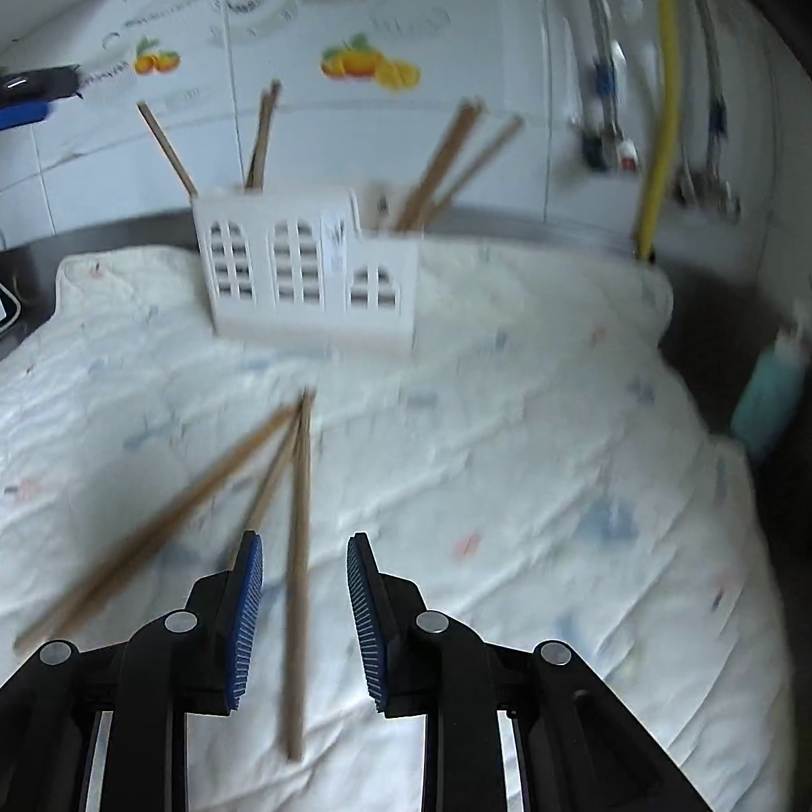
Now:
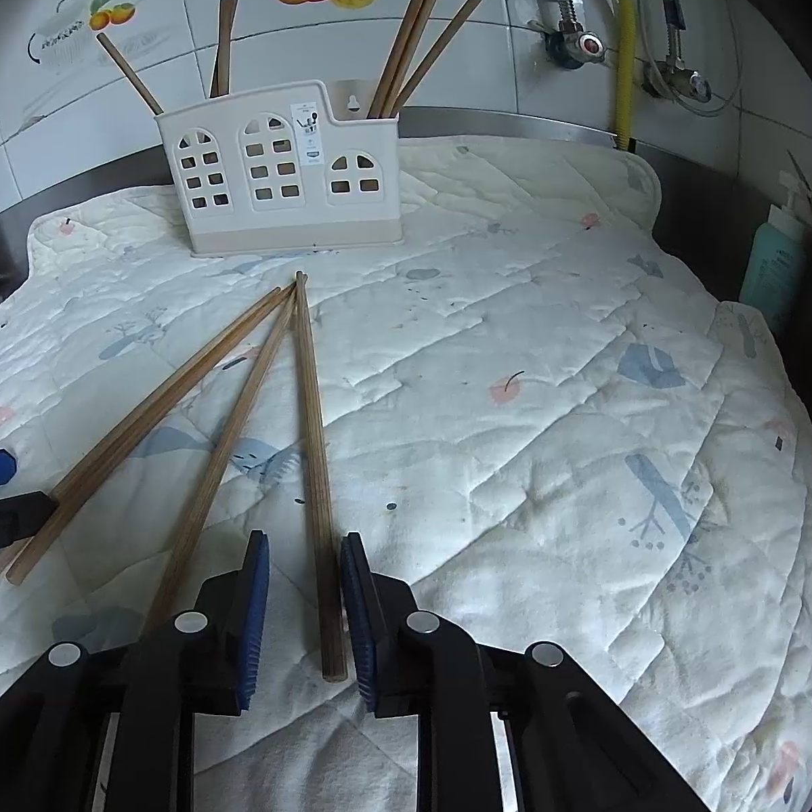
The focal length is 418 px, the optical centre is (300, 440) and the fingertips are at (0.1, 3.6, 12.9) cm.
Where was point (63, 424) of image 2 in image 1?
[88, 514]
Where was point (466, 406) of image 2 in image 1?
[430, 562]
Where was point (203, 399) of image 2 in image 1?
[213, 520]
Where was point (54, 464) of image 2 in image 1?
[79, 554]
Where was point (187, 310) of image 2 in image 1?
[205, 410]
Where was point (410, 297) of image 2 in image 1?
[405, 432]
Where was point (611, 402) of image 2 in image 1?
[558, 566]
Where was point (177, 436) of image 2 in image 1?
[190, 554]
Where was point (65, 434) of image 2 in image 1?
[90, 525]
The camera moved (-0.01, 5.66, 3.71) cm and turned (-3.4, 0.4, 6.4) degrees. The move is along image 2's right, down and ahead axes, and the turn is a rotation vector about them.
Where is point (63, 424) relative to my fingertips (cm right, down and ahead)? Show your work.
Same point in image 1: (88, 514)
Lens distortion: too large to triangulate
Estimated depth ≈ 20.3 cm
Right of the camera ≈ -13.0 cm
Down from the camera ≈ -0.9 cm
Offset = (right, down, depth) - fingertips = (-13.0, -0.9, 20.3) - (0.1, 3.6, 12.9) = (-13.1, -4.5, 7.4) cm
Between the fingers? no
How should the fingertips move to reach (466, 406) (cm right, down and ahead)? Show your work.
Same point in image 1: (430, 562)
Lens distortion: too large to triangulate
Estimated depth ≈ 16.6 cm
Right of the camera ≈ 7.0 cm
Down from the camera ≈ -1.4 cm
Offset = (right, down, depth) - fingertips = (7.0, -1.4, 16.6) - (0.1, 3.6, 12.9) = (6.9, -5.0, 3.7) cm
Between the fingers? no
